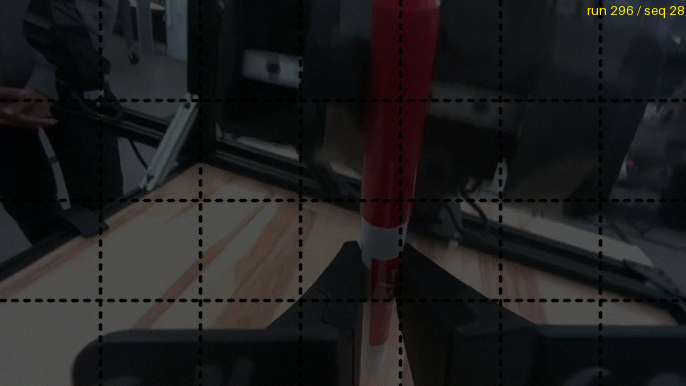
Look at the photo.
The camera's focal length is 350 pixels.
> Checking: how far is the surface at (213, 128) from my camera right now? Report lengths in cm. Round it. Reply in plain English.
I'd estimate 54 centimeters.
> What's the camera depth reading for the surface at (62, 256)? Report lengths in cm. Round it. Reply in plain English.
34 centimeters from the camera.
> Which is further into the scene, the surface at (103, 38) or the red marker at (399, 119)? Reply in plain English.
The surface at (103, 38).
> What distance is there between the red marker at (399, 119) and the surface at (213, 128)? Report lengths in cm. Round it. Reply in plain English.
It's about 53 centimeters.
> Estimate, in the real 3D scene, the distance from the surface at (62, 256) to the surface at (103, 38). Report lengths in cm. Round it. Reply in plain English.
45 centimeters or so.
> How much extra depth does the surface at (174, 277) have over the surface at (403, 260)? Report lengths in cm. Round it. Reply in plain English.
It's 26 centimeters farther away.
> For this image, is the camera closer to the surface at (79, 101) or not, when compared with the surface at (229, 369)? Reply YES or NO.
NO
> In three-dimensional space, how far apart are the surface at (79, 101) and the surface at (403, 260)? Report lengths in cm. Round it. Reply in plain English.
About 70 centimeters.
